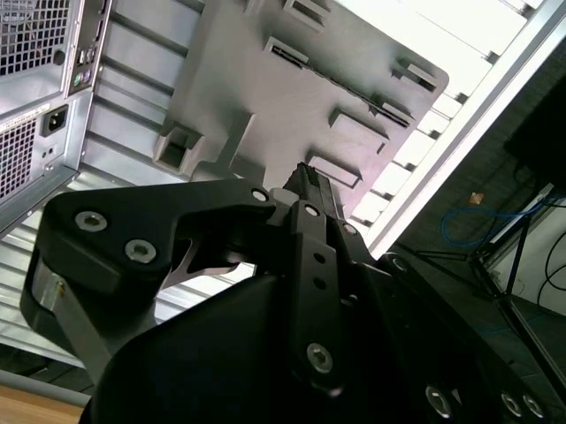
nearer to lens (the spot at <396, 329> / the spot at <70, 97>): spot at <396, 329>
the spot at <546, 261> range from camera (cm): 127.3
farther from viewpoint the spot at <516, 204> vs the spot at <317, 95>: spot at <516, 204>
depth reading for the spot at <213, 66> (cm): 31.1
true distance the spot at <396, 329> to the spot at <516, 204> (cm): 144.4
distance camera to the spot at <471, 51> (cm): 30.1
